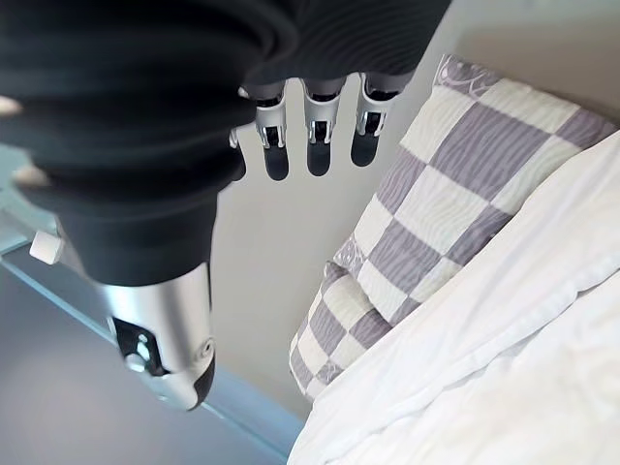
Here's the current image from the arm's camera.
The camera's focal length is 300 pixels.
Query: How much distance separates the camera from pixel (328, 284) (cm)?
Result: Close to 106.1 cm.
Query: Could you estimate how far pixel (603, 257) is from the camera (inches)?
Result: It's 11.8 in away.
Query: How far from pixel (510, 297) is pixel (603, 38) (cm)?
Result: Straight line: 43.7 cm.
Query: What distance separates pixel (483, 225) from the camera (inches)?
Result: It's about 21.9 in away.
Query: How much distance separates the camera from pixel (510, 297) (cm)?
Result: Depth: 38.6 cm.
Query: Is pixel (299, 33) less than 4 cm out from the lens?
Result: No
